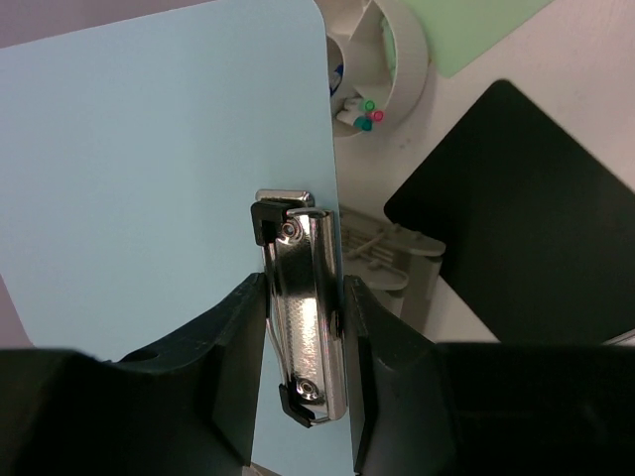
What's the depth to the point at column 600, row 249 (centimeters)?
38.4 centimeters

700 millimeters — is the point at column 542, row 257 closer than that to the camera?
yes

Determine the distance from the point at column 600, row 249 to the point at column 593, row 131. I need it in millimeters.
117 millimeters

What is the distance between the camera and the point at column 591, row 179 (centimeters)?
37.0 centimeters

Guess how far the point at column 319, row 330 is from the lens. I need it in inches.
5.4 inches

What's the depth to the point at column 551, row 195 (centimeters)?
39.6 centimeters

